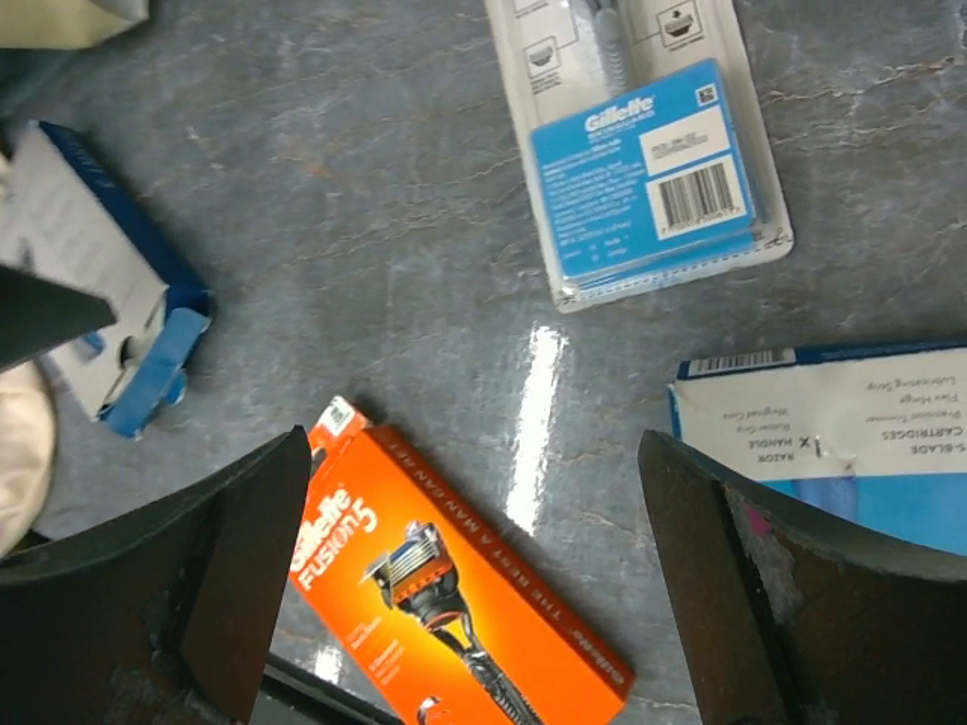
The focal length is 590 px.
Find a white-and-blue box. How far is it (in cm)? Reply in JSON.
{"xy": [645, 189], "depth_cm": 24.2}
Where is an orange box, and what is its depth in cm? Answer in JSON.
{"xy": [464, 641], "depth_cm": 28.0}
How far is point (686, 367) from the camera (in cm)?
23.9
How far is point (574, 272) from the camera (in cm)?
25.6
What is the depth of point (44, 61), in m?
0.439
